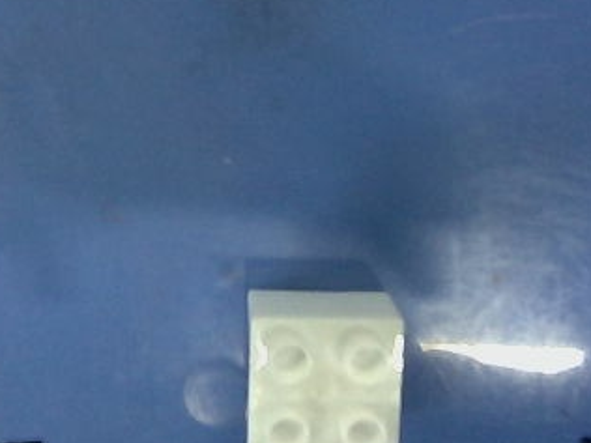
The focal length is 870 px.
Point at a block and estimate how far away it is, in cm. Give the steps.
Location: (328, 350)
Endpoints: (250, 375), (401, 377)
Apparent size = sqrt((401 - 250)^2 + (377 - 375)^2) = 151 px
True size: about 3.3 cm
Depth = focal length * true size / apparent size = 870 * 3.3 / 151 = 19.0 cm
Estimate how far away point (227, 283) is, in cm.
20.4
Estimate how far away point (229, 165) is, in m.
0.20
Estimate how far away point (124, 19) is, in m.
0.20
